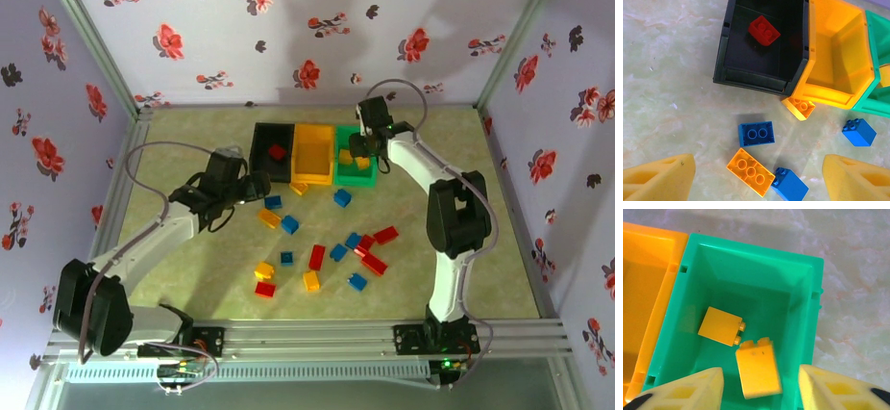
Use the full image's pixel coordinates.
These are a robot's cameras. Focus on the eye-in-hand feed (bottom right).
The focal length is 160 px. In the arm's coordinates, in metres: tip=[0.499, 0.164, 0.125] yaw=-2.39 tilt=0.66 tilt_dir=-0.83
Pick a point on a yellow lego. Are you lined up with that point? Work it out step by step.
Yellow lego: at (758, 370)
Spot straight below the gripper: (760, 363)
Offset right in the image: about -0.002 m
Offset up in the image: about -0.005 m
Image right, in the arm's axes = (cos(yaw), sin(yaw)) = (cos(-2.39), sin(-2.39)) = (-0.731, -0.683)
Image up, in the arm's axes = (-sin(yaw), cos(yaw)) = (0.683, -0.731)
Move = offset right * image right + offset up * image up = -0.002 * (-0.731, -0.683) + (-0.005) * (0.683, -0.731) = (-0.002, 0.005) m
New position = tip + move = (0.499, 0.164) + (-0.002, 0.005) = (0.497, 0.169) m
Length of the move = sqrt((-0.002)^2 + 0.005^2) = 0.005 m
Lined up (within 0.02 m)? 0.005 < 0.02, so yes
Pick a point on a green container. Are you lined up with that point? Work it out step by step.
Green container: at (808, 314)
Spot straight below the gripper: (760, 363)
Offset right in the image: about 0.040 m
Offset up in the image: about 0.040 m
Image right, in the arm's axes = (cos(yaw), sin(yaw)) = (cos(-2.39), sin(-2.39)) = (-0.731, -0.683)
Image up, in the arm's axes = (-sin(yaw), cos(yaw)) = (0.683, -0.731)
Move = offset right * image right + offset up * image up = 0.040 * (-0.731, -0.683) + 0.040 * (0.683, -0.731) = (-0.002, -0.057) m
New position = tip + move = (0.499, 0.164) + (-0.002, -0.057) = (0.497, 0.107) m
Length of the move = sqrt((-0.002)^2 + (-0.057)^2) = 0.057 m
Lined up (within 0.02 m)? 0.057 >= 0.02, so no
